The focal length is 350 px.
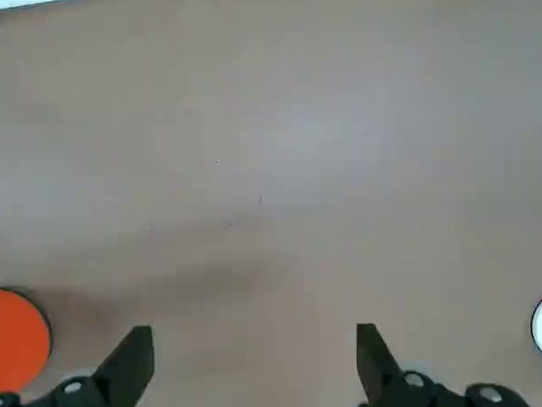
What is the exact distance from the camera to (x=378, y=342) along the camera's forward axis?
0.116 metres

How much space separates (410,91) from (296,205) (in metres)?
0.275

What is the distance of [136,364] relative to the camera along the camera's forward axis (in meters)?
0.125

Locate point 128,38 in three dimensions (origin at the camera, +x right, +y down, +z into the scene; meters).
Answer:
(-0.236, -0.271, 0.571)

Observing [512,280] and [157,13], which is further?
[512,280]

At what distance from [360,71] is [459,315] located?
18.49 inches

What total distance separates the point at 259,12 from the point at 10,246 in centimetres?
58.0

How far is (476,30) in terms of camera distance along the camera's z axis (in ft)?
1.892

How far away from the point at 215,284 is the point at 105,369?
510mm

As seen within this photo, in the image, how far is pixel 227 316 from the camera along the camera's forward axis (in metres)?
0.614

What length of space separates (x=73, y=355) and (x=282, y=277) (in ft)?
1.301

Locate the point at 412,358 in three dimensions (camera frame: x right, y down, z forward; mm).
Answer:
(259, 284, 624)

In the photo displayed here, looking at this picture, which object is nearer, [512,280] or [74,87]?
[74,87]

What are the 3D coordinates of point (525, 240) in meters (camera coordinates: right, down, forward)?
(0.457, 0.066, 0.608)

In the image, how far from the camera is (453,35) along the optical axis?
1.893 feet

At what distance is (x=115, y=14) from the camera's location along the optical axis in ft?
1.863

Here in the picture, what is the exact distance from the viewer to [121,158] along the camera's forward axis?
1.928 feet

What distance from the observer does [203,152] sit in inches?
23.18

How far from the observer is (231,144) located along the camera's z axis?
588 mm

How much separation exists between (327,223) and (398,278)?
0.539 feet
